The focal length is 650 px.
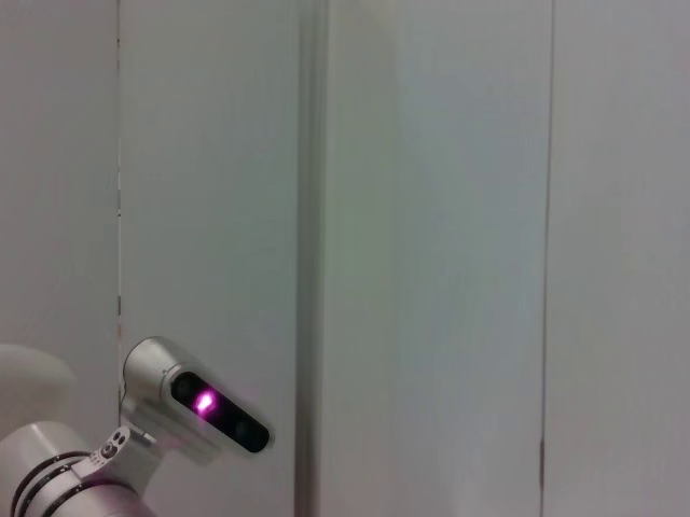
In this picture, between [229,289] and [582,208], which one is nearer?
[582,208]

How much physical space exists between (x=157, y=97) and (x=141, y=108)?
0.033m

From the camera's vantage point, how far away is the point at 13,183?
3.569 feet

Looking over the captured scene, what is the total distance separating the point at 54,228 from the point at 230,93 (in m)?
0.373

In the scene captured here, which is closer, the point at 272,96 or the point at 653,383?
the point at 653,383

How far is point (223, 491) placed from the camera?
1.197 meters

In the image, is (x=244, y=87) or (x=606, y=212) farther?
(x=244, y=87)

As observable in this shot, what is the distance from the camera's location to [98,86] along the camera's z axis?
110.0 centimetres

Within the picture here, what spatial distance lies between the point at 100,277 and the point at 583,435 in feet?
2.821

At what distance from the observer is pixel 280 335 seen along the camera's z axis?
1162 millimetres

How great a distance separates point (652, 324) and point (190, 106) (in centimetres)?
87.0

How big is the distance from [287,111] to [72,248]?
16.96 inches

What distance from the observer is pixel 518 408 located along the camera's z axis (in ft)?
2.055

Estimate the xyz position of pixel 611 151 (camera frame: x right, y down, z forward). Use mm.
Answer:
(201, -85, 509)

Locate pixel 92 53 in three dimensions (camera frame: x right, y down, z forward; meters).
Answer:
(-0.432, -0.345, 1.097)

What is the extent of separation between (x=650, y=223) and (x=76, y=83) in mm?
953

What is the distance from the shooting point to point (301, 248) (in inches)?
45.04

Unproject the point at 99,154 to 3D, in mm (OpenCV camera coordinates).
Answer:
(-425, -179, 1107)

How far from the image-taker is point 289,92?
1126mm

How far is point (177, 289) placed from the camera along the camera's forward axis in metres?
1.141

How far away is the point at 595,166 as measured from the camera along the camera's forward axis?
0.525 metres
